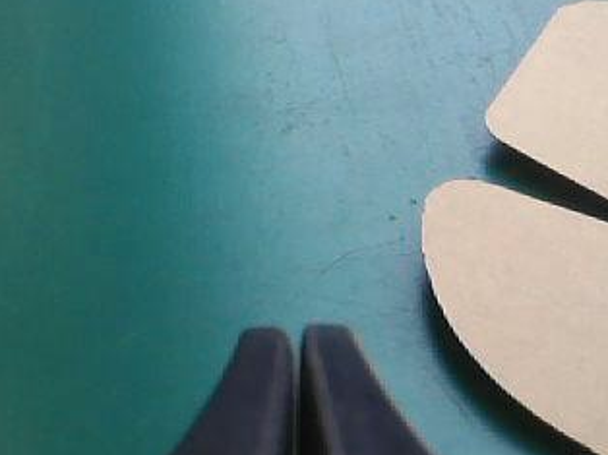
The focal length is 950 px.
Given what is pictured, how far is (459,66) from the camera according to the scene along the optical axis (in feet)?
1.560

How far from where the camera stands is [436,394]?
33.3cm

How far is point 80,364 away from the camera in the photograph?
1.168 feet

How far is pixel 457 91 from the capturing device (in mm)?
460

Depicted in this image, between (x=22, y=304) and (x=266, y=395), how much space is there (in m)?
0.302

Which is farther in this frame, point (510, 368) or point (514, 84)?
point (514, 84)

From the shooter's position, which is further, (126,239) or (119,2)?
(119,2)

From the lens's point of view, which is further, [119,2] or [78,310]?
[119,2]

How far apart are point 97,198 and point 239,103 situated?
0.088m

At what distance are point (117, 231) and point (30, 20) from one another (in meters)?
0.199

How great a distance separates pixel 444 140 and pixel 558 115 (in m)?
0.055

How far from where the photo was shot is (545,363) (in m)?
0.337

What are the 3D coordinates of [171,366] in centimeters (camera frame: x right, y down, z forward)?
(-4.8, 5.0, 35.1)

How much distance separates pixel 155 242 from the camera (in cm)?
39.9

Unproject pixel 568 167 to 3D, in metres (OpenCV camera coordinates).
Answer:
(0.113, -0.026, 0.412)

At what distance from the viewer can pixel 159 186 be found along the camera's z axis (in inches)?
16.76

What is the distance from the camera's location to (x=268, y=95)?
1.542 ft

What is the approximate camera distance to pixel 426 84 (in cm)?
46.6

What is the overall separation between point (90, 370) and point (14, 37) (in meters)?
0.252

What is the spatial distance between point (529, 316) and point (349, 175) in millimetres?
107

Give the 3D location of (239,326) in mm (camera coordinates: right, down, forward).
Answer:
(-24, 37, 363)
